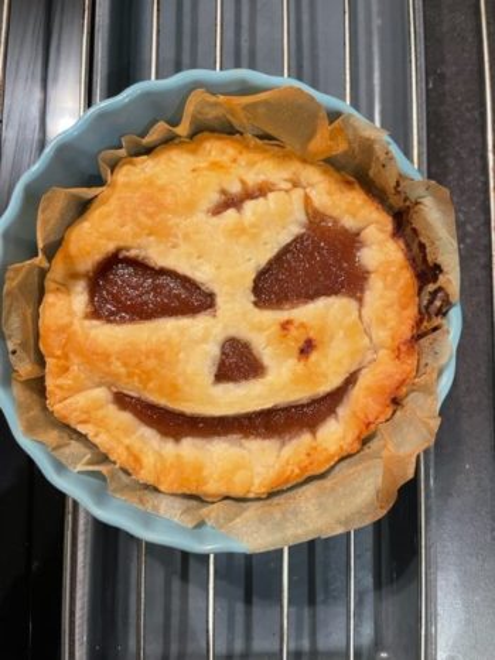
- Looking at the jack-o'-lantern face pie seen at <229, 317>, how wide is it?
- approximately 23.0 cm
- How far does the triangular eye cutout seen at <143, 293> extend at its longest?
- approximately 7.6 cm
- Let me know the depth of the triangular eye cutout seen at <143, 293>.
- approximately 77.8 cm
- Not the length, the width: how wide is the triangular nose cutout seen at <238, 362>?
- approximately 2.8 cm
